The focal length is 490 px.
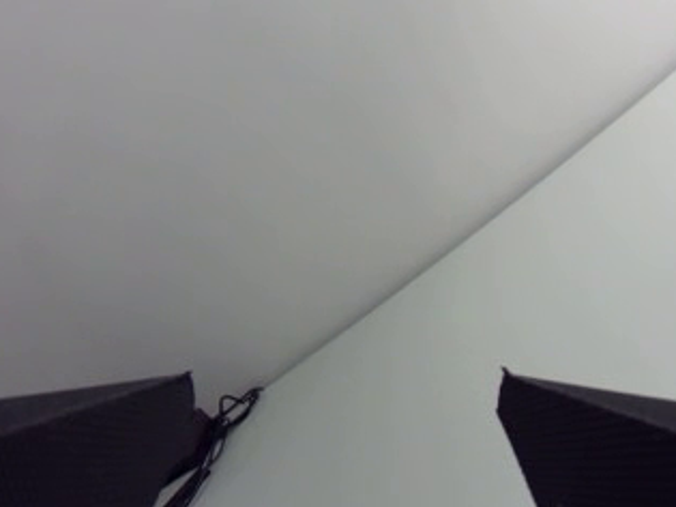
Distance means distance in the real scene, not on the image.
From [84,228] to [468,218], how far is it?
677mm

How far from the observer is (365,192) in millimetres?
777

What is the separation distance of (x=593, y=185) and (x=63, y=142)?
2.824 feet

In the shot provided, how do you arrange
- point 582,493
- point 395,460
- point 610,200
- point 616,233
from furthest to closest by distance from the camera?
point 610,200 → point 616,233 → point 395,460 → point 582,493

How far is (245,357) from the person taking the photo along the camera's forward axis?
867 mm

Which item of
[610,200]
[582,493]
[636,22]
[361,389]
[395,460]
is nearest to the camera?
[582,493]

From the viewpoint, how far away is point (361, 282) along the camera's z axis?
2.693ft

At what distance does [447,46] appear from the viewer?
0.708 m

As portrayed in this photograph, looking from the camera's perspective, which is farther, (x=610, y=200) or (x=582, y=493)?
(x=610, y=200)

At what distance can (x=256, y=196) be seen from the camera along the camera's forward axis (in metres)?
0.782

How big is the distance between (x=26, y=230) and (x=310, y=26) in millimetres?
647

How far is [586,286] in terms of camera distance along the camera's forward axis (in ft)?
1.425

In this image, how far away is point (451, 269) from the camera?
72.5 cm

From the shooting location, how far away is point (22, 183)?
0.780 m

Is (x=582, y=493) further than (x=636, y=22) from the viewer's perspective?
No

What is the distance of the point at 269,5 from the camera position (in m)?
0.694

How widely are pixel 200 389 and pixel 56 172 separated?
492 mm

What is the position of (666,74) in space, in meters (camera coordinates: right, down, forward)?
(0.598, -0.329, 0.699)

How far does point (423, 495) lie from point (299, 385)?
42.6 cm

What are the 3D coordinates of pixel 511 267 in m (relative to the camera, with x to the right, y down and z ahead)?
(0.218, 0.017, 0.586)

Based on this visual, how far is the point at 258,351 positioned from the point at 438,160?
0.458m

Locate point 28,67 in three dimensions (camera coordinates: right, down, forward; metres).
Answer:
(-0.567, -0.342, 0.718)

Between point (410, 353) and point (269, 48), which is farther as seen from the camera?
point (269, 48)
